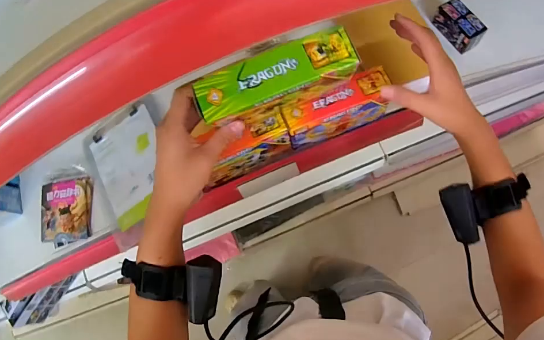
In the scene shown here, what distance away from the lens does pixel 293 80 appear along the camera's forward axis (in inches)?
11.85

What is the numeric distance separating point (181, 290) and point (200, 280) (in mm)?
32

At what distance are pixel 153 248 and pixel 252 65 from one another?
0.638ft

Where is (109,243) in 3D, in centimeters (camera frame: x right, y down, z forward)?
(-26.0, 11.1, 51.2)

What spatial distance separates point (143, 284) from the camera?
32.6 cm

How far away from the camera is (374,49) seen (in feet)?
1.72

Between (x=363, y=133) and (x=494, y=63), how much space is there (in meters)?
0.47

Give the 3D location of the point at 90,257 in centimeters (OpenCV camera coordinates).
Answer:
(-30.1, 13.7, 51.5)

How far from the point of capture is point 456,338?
1.13 metres

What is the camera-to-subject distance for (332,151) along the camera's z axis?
1.750 ft

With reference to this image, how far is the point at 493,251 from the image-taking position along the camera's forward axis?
0.33 metres

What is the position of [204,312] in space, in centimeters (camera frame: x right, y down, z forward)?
(-7.3, 14.3, 33.7)

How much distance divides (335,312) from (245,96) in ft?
0.96

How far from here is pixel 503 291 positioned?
310 mm

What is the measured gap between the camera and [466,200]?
0.34 metres

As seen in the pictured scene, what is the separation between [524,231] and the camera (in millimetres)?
296
